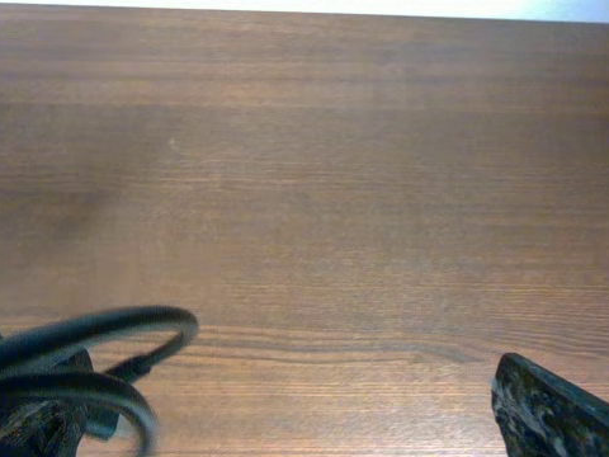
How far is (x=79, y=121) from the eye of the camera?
0.44 metres

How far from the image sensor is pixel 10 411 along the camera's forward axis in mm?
67

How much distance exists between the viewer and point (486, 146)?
0.46 m

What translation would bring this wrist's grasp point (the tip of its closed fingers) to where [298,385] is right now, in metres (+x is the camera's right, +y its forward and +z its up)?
(-0.004, 0.267, -0.103)

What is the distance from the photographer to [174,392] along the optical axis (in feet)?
1.16

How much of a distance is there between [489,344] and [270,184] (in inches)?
10.32

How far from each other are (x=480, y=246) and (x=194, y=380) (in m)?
0.30

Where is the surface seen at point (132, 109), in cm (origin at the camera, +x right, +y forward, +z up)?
(-19.1, 45.1, 13.1)

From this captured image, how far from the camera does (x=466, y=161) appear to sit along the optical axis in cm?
45.5

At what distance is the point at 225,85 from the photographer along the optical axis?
1.543ft

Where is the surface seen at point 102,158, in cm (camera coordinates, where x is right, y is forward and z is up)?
(-21.3, 42.8, 7.4)

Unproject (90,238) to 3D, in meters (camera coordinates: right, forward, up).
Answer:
(-0.208, 0.397, -0.009)

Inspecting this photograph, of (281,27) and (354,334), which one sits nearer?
(354,334)

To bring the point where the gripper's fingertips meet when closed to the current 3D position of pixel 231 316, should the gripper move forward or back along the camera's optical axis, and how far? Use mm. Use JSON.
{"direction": "forward", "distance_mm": 284}

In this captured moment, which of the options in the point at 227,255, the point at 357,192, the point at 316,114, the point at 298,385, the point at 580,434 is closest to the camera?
the point at 580,434

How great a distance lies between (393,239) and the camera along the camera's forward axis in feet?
1.37

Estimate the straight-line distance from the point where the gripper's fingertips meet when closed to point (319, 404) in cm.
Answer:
28.8

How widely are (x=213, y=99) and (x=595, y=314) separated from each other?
0.45 m

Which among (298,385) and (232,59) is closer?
(298,385)

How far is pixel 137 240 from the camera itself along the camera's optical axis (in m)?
0.40

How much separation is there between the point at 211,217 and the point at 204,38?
0.23 meters

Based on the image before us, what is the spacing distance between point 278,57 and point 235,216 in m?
0.21

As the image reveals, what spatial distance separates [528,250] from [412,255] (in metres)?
0.12

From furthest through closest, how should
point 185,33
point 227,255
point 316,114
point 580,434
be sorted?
point 185,33, point 316,114, point 227,255, point 580,434

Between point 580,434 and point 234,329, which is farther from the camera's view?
point 234,329

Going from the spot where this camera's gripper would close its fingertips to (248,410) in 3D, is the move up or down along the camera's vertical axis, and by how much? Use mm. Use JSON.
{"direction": "down", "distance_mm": 122}

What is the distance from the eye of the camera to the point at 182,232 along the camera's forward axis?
40.4 cm
